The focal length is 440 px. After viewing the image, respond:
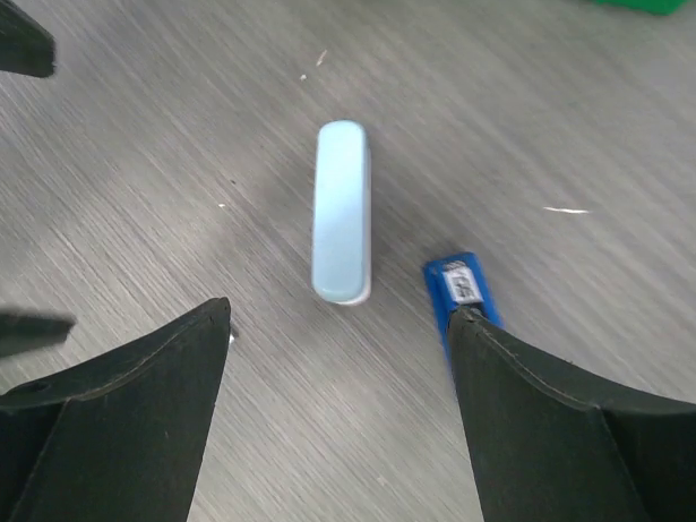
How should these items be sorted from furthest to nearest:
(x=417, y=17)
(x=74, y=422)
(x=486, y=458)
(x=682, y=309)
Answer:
(x=417, y=17), (x=682, y=309), (x=486, y=458), (x=74, y=422)

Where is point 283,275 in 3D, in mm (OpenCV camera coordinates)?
(-42, 10, 288)

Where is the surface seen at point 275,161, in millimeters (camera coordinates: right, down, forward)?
(-48, -66, 293)

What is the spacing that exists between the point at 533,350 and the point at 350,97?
0.232 metres

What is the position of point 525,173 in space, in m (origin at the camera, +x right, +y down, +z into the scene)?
(0.111, -0.054, 0.277)

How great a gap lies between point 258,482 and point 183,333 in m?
0.211

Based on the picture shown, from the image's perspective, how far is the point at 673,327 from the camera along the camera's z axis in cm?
26.3

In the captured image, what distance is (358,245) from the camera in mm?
233

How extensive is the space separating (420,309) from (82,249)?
234mm

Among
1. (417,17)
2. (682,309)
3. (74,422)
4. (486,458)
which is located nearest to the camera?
(74,422)

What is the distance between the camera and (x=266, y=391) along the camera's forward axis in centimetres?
28.4

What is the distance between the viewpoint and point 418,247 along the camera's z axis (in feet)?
0.921

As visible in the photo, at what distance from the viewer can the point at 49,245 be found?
12.04 inches

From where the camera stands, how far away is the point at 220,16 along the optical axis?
0.994 ft

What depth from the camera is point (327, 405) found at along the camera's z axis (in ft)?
0.919

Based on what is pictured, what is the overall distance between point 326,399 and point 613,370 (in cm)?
17.5

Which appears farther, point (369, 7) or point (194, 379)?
point (369, 7)

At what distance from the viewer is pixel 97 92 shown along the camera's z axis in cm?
30.9

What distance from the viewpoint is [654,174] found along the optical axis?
269 mm

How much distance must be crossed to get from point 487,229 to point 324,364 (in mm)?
133

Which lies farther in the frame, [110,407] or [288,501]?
[288,501]

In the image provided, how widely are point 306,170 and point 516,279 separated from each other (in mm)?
150

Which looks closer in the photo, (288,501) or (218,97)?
(288,501)
